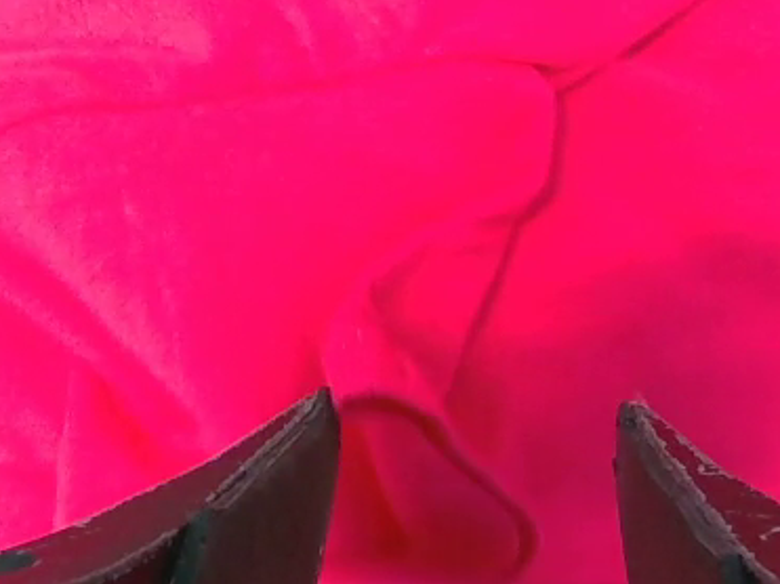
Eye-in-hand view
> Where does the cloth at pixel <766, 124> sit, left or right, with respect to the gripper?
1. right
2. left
1.
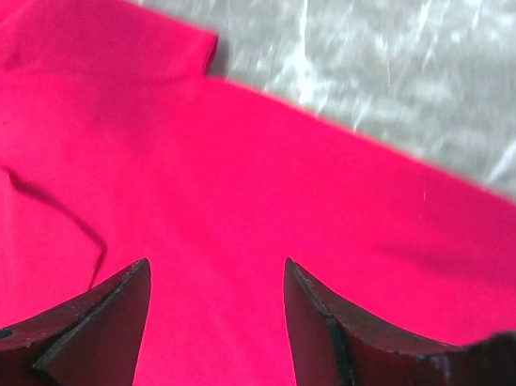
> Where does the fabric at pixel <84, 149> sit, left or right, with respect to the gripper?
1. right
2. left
2.
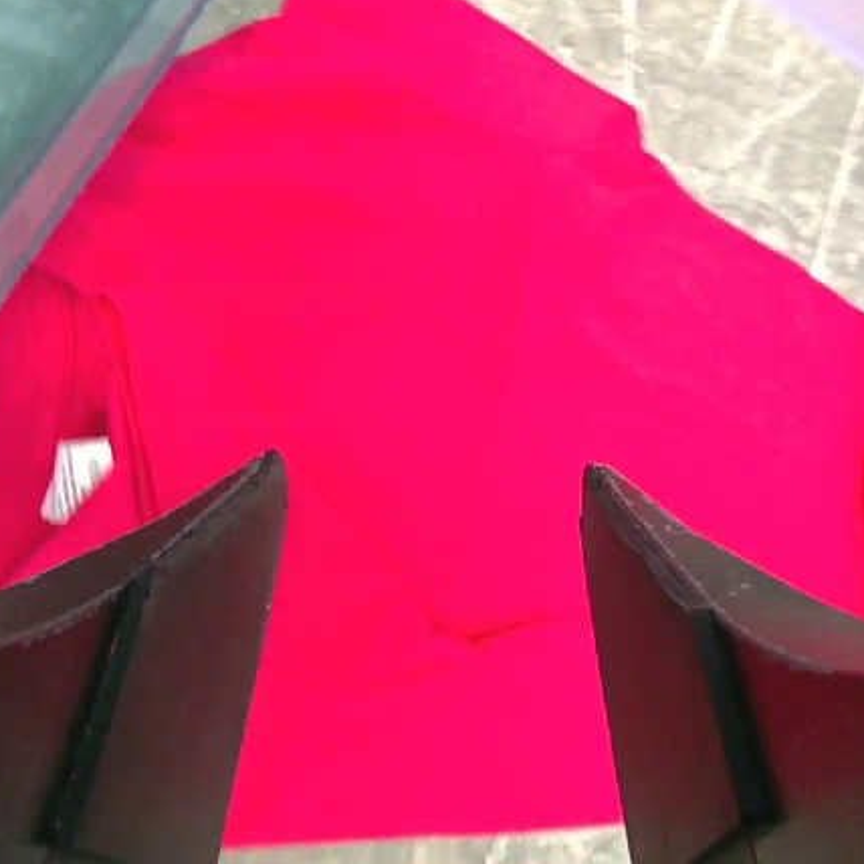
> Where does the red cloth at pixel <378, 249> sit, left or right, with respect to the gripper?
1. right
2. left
2.
